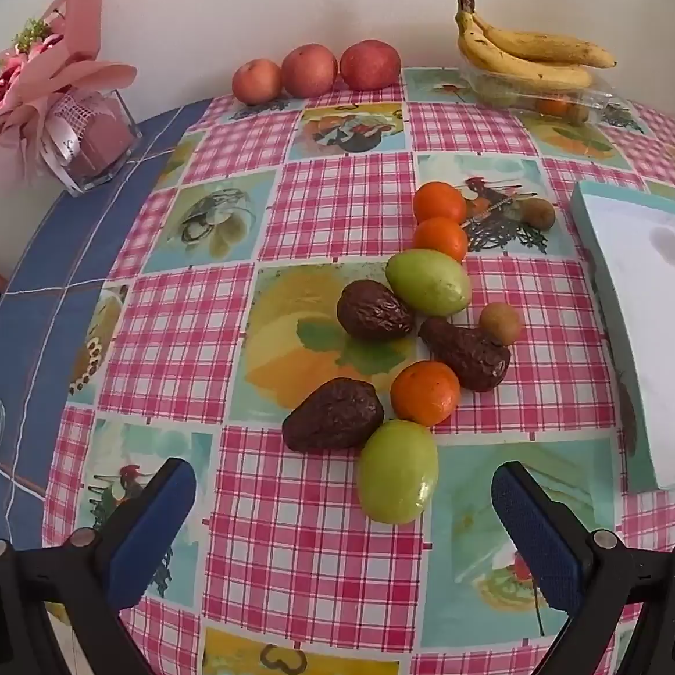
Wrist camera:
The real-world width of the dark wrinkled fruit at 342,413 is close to 0.035 metres.
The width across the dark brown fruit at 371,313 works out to 0.043 metres.
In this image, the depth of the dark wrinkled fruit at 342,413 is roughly 0.173 metres.
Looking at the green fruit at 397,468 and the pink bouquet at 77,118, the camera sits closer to the green fruit.
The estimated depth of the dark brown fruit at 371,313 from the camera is 0.197 metres.
